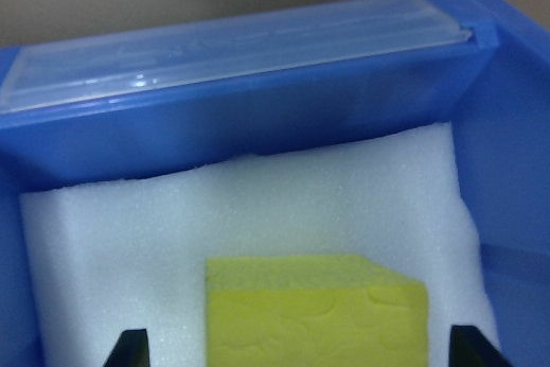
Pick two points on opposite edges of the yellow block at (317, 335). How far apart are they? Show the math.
Real size ≈ 5.8 cm
Edge pixels: (208, 335), (426, 335)
Apparent size = 426 - 208 = 218 px
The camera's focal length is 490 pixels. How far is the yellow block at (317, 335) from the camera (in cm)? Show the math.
Depth = focal length × real size / apparent size = 490 × 5.8 / 218 = 13.0 cm
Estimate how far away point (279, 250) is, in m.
0.19
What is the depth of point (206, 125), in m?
0.17
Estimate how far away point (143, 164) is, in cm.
18.4
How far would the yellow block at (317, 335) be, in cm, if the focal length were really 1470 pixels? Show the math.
Depth = focal length × real size / apparent size = 1470 × 5.8 / 218 = 39.1 cm
